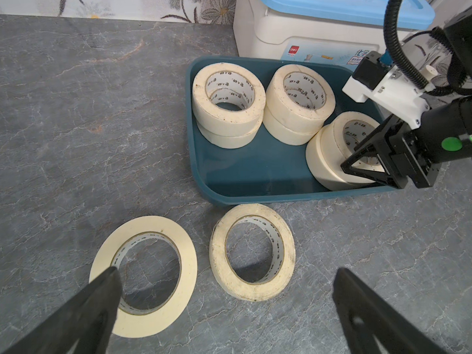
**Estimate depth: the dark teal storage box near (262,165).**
38.0 centimetres

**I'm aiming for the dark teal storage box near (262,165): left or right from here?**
right

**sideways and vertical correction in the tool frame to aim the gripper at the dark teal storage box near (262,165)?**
right: 6.5 centimetres and down: 9.8 centimetres

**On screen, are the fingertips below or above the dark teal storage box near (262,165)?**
below

